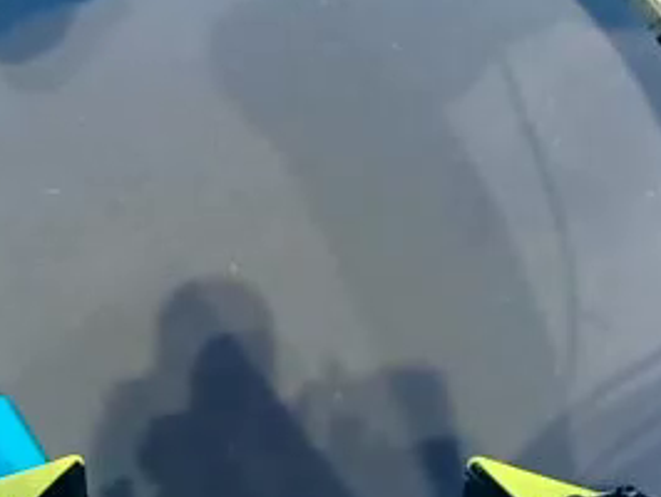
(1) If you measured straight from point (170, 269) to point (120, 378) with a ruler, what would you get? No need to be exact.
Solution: 74mm
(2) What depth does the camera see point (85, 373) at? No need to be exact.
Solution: 289mm
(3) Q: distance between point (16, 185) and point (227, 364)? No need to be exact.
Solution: 186mm
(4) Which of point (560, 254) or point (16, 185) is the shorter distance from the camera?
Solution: Point (16, 185)
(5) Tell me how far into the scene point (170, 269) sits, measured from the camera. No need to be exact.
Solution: 312mm
